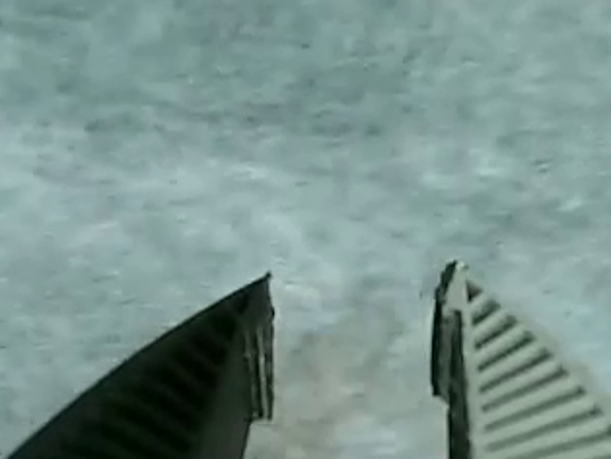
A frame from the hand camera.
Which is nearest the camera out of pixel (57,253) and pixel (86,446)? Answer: pixel (86,446)
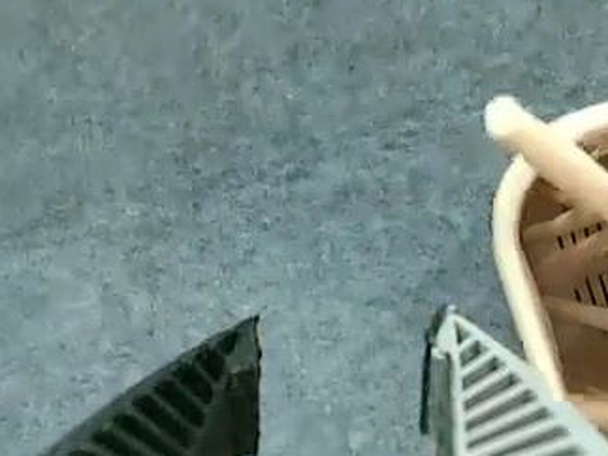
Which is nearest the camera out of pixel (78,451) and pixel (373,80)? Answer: pixel (78,451)
